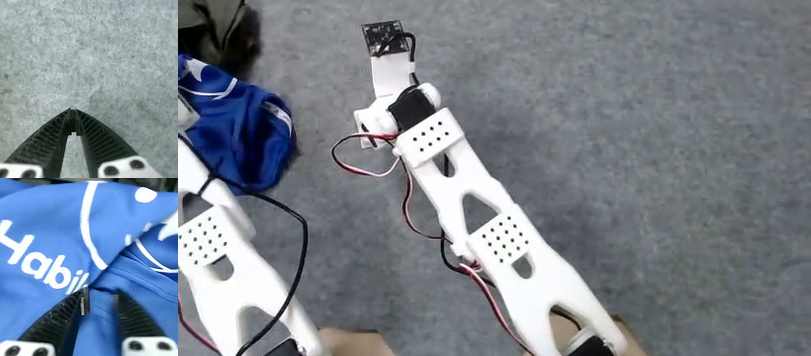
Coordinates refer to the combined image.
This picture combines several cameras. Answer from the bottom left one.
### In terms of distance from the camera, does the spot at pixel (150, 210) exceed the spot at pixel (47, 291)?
No.

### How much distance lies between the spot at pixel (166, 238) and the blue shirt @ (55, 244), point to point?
78 mm.

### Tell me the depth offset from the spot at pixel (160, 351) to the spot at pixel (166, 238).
43 mm.

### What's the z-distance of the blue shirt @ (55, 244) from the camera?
119 mm.

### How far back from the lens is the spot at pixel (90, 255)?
119 mm.

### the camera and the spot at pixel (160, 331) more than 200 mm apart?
No.

